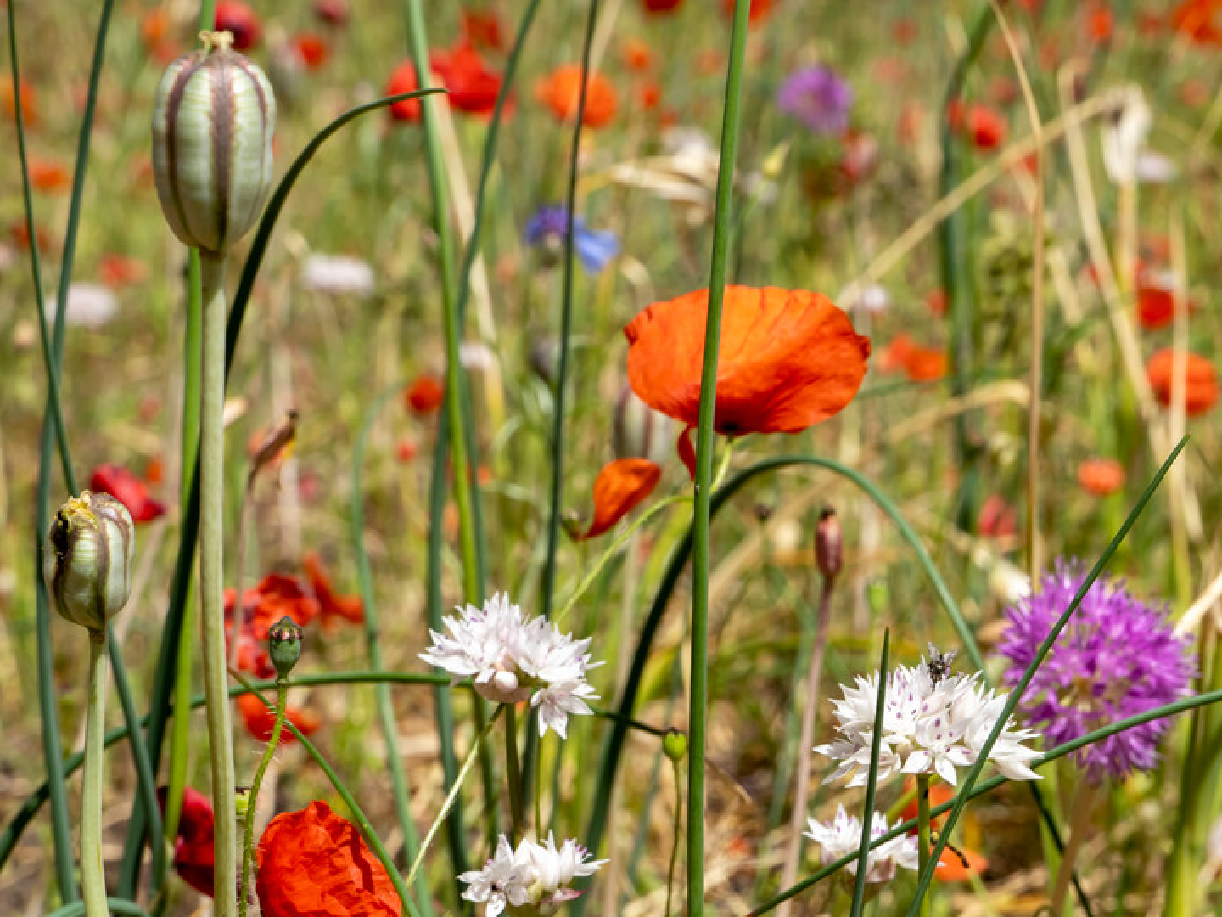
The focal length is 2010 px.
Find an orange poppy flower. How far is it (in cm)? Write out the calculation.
Location: (756, 360)
Opposite edges: (627, 357), (864, 362)
Size in pixels = √((864 − 627)² + (362 − 357)²) = 237 px
Actual size ≈ 4.2 cm
Distance from the camera = focal length × actual size ÷ size in pixels = 2010 × 4.2 ÷ 237 = 35.6 cm
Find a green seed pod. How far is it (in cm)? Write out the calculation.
Location: (213, 145)
Opposite edges: (209, 252), (218, 33)
Size in pixels = √((218 − 209)² + (252 − 33)²) = 219 px
Actual size ≈ 3.1 cm
Distance from the camera = focal length × actual size ÷ size in pixels = 2010 × 3.1 ÷ 219 = 28.5 cm
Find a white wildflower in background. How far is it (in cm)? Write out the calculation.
Location: (925, 727)
Opposite edges: (815, 748), (1034, 732)
Size in pixels = √((1034 − 815)² + (748 − 732)²) = 220 px
Actual size ≈ 3.6 cm
Distance from the camera = focal length × actual size ÷ size in pixels = 2010 × 3.6 ÷ 220 = 32.9 cm
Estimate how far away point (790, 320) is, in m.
0.35
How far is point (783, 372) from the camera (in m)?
0.35
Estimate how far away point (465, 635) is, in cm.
31.9
